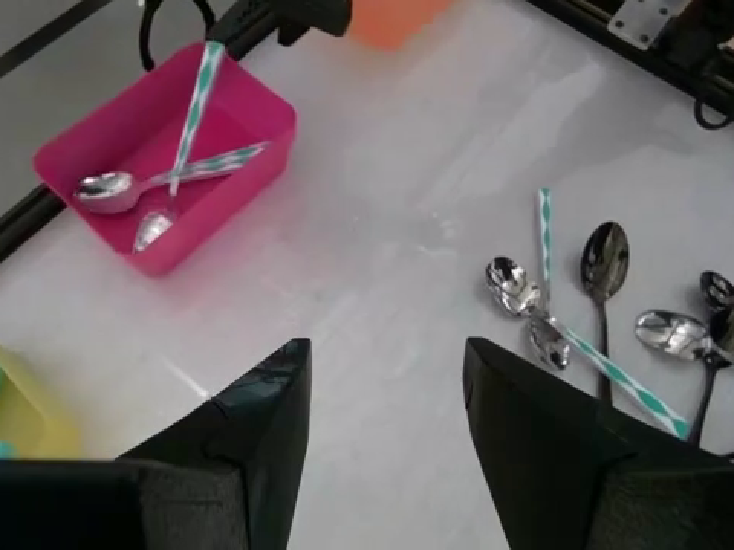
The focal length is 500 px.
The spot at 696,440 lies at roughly 410mm from the camera.
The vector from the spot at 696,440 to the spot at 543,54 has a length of 413mm.
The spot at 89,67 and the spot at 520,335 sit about 1646mm from each other.
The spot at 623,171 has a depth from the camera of 510mm.
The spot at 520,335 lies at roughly 431mm from the camera.
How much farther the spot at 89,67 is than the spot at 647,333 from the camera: 1077mm.
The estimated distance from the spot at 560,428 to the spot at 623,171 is 513mm.
